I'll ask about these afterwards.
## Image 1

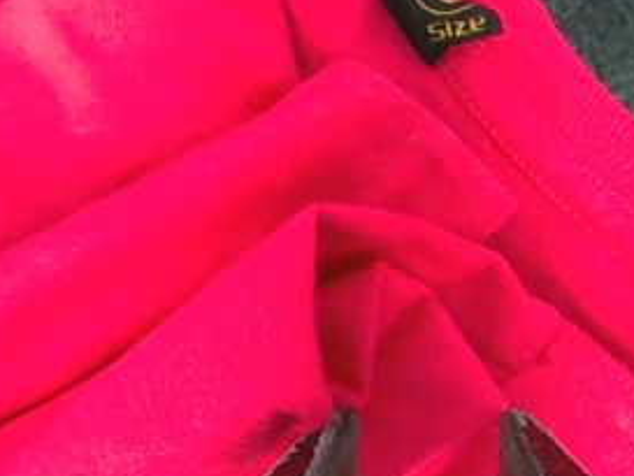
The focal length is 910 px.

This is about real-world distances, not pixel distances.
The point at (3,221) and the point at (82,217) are 0.8 in apart.
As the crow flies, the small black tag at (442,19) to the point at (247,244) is 2.0 in.
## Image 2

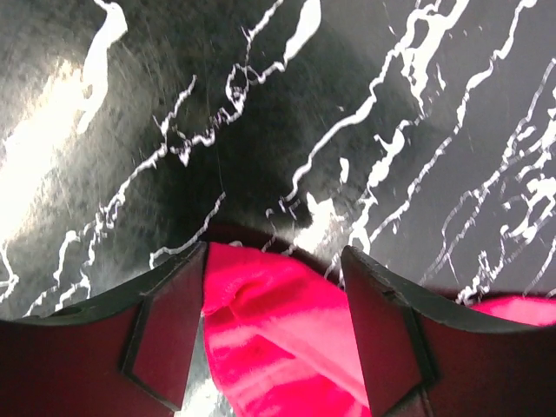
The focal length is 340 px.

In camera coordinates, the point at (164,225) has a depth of 5.7 in.
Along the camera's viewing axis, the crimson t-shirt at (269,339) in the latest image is 6.3 in out.
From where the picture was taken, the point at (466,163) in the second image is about 7.1 in away.
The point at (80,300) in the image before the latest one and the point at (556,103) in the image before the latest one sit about 3.6 in from each other.
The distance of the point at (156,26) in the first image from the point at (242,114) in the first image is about 0.8 in.
